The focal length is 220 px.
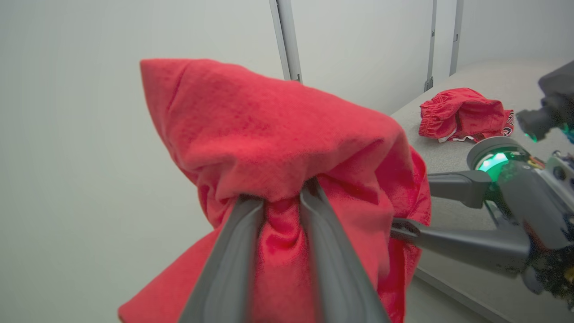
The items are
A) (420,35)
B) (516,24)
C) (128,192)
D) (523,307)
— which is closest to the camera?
(523,307)

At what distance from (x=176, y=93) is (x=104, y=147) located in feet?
1.64

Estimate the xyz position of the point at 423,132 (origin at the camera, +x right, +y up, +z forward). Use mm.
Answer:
(289, 45, 465)

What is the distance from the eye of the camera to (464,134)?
0.45 metres

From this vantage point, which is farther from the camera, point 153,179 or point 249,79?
point 153,179

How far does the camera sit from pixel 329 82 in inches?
33.65

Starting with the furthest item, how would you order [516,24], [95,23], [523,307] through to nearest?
[516,24] → [95,23] → [523,307]

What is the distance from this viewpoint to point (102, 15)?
40.2cm

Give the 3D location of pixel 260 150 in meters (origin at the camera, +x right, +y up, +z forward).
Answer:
(-0.010, 0.001, 0.085)

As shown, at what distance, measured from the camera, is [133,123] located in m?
0.48

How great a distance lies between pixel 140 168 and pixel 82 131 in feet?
0.45

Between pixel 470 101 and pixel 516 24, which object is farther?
pixel 516 24

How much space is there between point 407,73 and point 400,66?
0.12 meters

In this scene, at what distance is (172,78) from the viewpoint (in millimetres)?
97

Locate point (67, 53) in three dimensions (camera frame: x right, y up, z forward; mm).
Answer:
(-408, 186, 385)

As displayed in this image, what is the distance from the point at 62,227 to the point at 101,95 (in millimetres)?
295

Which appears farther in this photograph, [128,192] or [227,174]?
[128,192]

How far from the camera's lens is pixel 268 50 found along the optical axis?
2.144 feet

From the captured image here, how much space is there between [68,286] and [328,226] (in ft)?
2.37

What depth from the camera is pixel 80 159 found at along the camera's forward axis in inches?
17.32

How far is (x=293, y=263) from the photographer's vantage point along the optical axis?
0.251 feet

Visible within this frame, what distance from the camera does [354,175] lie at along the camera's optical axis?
0.342 feet

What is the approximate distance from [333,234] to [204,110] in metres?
0.07
